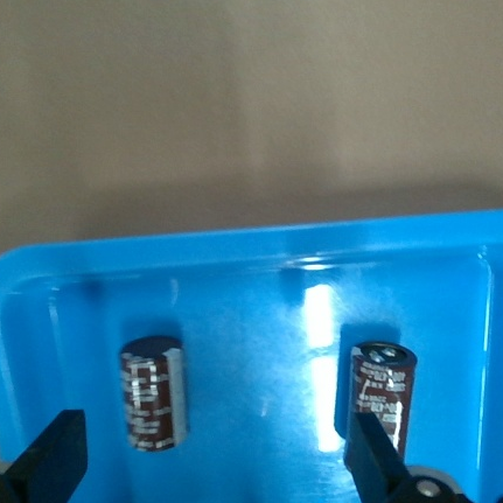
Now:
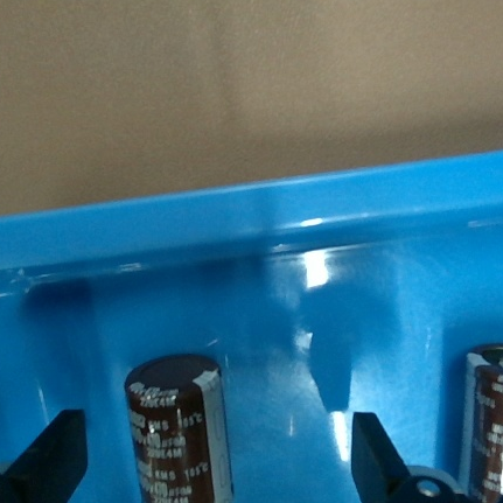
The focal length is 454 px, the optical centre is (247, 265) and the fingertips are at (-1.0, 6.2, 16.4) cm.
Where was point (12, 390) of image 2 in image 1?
[44, 352]
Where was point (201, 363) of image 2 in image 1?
[170, 342]
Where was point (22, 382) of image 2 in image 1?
[51, 347]
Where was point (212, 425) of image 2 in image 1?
[173, 382]
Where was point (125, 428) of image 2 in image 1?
[117, 381]
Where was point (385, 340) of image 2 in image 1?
[301, 335]
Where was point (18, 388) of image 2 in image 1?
[48, 351]
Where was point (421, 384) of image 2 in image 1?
[324, 366]
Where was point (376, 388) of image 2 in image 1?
[292, 367]
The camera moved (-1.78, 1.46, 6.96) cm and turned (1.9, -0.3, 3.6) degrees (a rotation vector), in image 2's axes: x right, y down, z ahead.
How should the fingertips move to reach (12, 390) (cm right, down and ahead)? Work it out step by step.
Same point in image 1: (44, 352)
Lens distortion: small
Corrected for the turn = (44, 352) rotated by (-1.9, 0.3, -3.6) degrees = (52, 380)
Shift in x = 52 - 12 = 40 px
Pixels from centre = 52 - 247 = -195 px
Depth = (focal length × move right - pixels from centre × move ahead) / shift = (454 × (-1.78) - (-195) × 6.96) / 40 = (-808.12 - (-1357.2)) / 40 = 549.08 / 40 = 13.7 cm
Right of the camera = (x - centre x) × depth / focal length = (12 - 247) × 13.7 / 454 = -7.1 cm
Down from the camera = (y - centre y) × depth / focal length = (390 - 265) × 13.7 / 454 = 3.8 cm
Offset = (right, down, depth) - fingertips = (-7.1, 3.8, 13.7) - (-1.0, 6.2, 16.4) = (-6.1, -2.4, -2.7) cm
If I closed now, would that point be between the fingertips? no
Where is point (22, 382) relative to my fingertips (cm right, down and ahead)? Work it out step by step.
Same point in image 1: (51, 347)
Lens distortion: small
Corrected for the turn = (51, 347) rotated by (-1.9, 0.3, -3.6) degrees = (58, 375)
Shift in x = 58 - 22 = 36 px
Pixels from centre = 58 - 247 = -189 px
Depth = (focal length × move right - pixels from centre × move ahead) / shift = (454 × (-1.78) - (-189) × 6.96) / 36 = (-808.12 - (-1315.44)) / 36 = 507.32 / 36 = 14.1 cm
Right of the camera = (x - centre x) × depth / focal length = (22 - 247) × 14.1 / 454 = -7.0 cm
Down from the camera = (y - centre y) × depth / focal length = (382 - 265) × 14.1 / 454 = 3.6 cm
Offset = (right, down, depth) - fingertips = (-7.0, 3.6, 14.1) - (-1.0, 6.2, 16.4) = (-6.0, -2.6, -2.3) cm
If I closed now, would that point be between the fingertips? no
